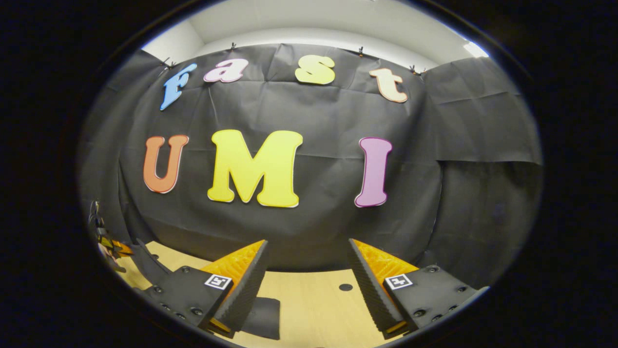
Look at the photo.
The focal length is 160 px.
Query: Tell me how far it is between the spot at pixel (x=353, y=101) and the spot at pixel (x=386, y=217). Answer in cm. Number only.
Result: 69.6
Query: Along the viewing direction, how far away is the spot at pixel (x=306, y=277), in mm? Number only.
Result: 571
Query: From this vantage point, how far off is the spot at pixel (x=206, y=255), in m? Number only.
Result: 0.540
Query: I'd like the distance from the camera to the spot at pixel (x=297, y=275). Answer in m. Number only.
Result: 0.590
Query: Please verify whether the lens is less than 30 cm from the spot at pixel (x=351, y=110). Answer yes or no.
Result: no
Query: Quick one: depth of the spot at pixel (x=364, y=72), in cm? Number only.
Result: 78.8
